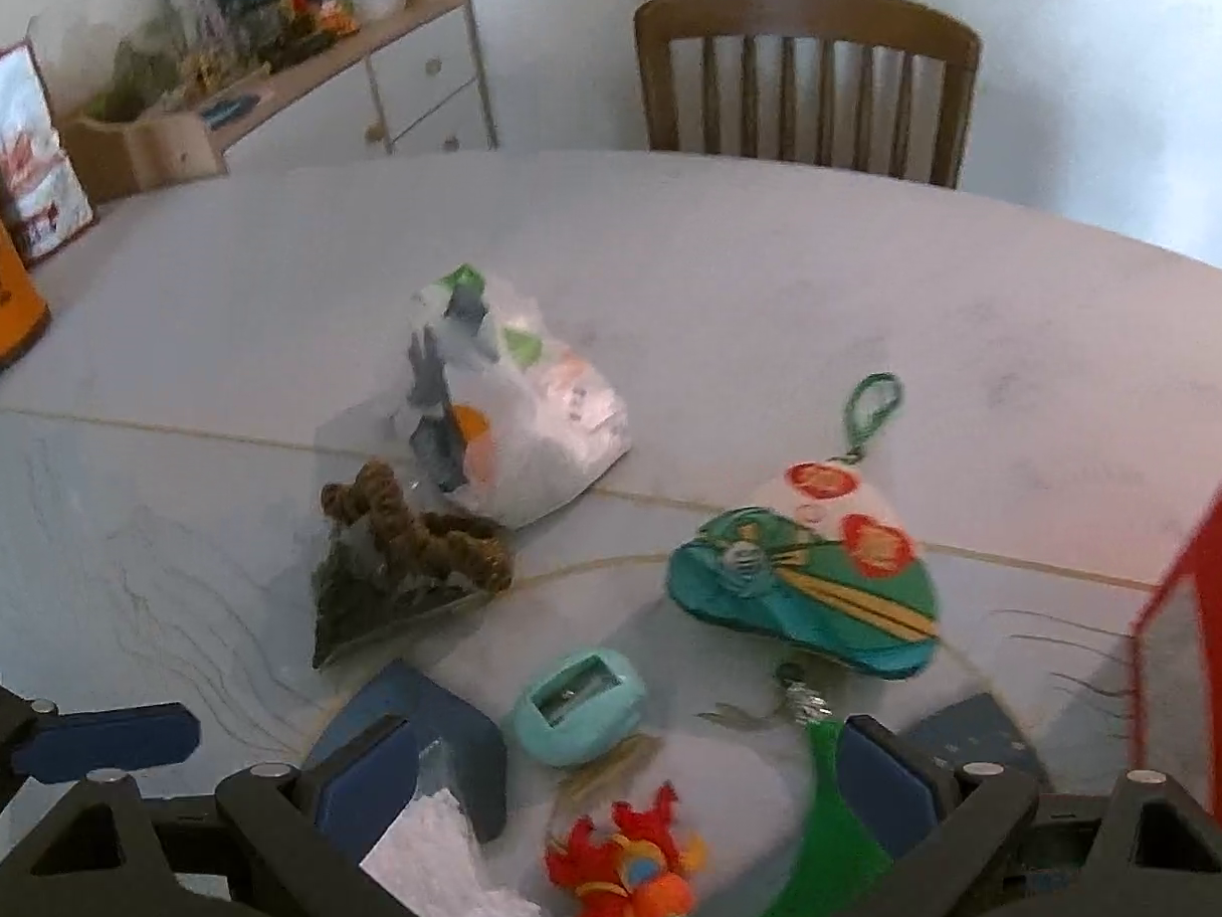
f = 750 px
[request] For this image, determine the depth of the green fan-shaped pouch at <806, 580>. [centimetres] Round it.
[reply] approx. 21 centimetres
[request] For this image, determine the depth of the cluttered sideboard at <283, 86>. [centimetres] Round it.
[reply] approx. 68 centimetres
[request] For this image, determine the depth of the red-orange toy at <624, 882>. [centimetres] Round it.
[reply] approx. 18 centimetres
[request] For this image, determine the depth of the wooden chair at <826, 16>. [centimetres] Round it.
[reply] approx. 77 centimetres
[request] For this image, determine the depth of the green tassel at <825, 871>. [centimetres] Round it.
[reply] approx. 19 centimetres
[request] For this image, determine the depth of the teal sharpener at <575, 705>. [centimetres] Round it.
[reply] approx. 21 centimetres
